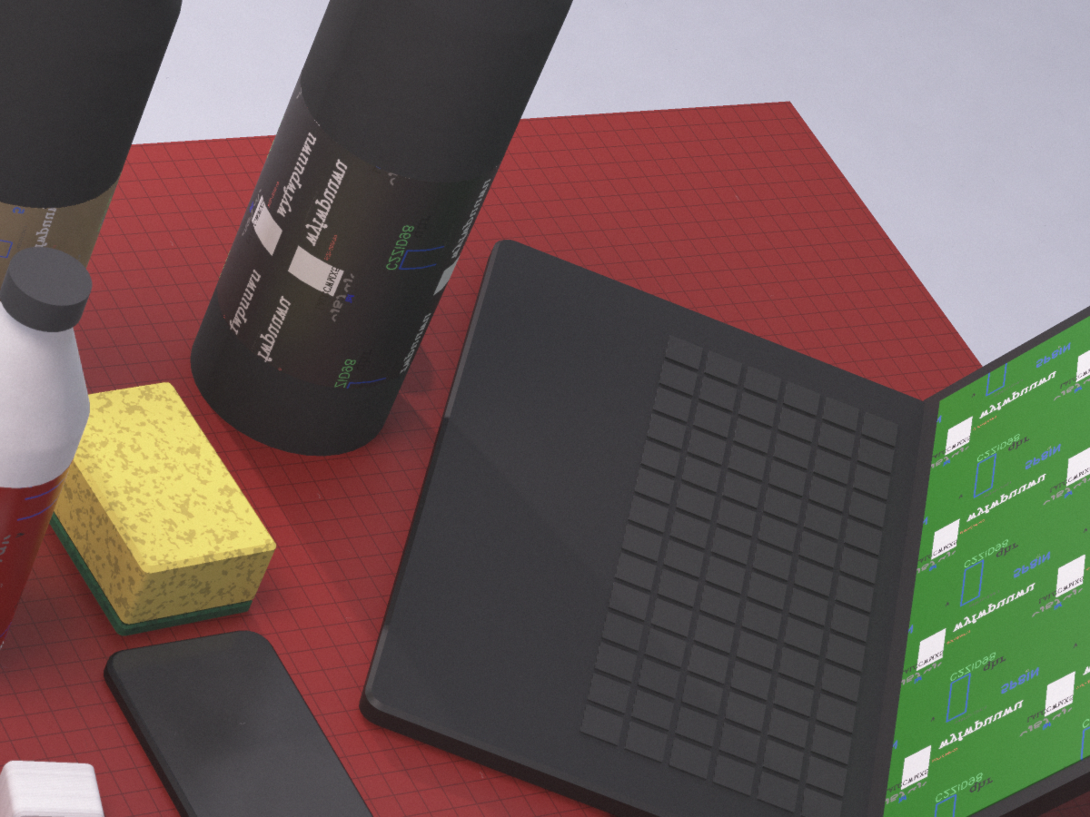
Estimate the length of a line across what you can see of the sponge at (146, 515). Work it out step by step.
Real span ≈ 7.1 cm
Edges: (74, 563), (224, 465)
Span in pixels = √((224 - 74)² + (563 - 465)²) = 179 px
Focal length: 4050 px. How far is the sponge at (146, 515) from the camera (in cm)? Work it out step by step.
Depth = focal length × real span / span in pixels = 4050 × 7.1 / 179 = 160.6 cm
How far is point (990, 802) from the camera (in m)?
1.574
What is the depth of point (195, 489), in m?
1.593
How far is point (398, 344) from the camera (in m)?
1.661
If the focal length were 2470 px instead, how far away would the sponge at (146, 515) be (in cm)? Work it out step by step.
Depth = focal length × real span / span in pixels = 2470 × 7.1 / 179 = 98.0 cm
